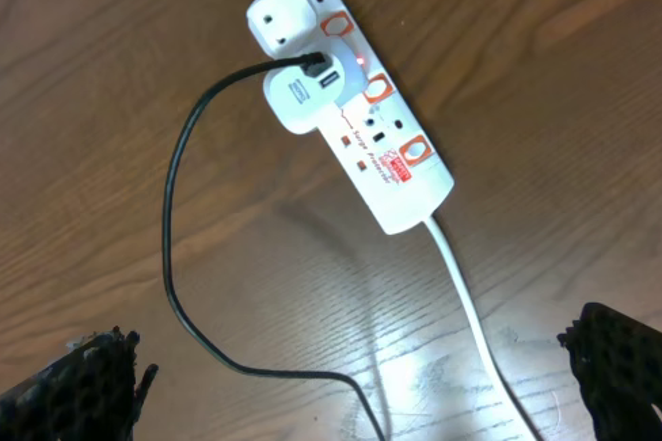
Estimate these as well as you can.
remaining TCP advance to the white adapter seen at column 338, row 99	22.5 cm
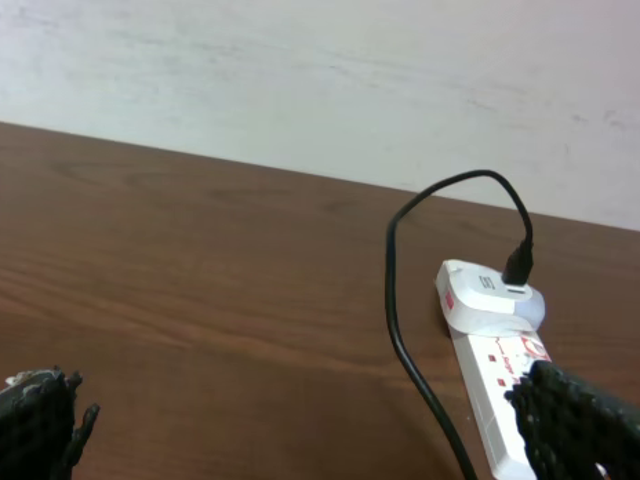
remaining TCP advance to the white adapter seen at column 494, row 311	20.6 cm
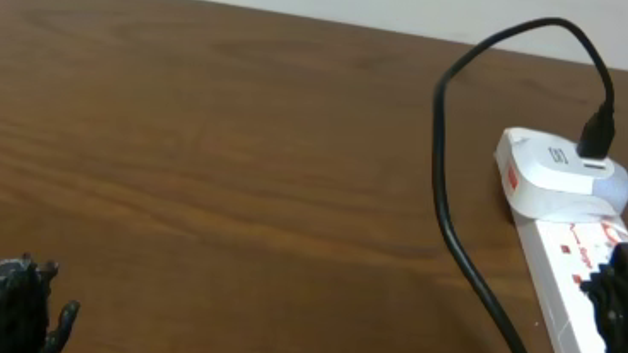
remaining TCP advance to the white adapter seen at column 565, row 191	20.5 cm
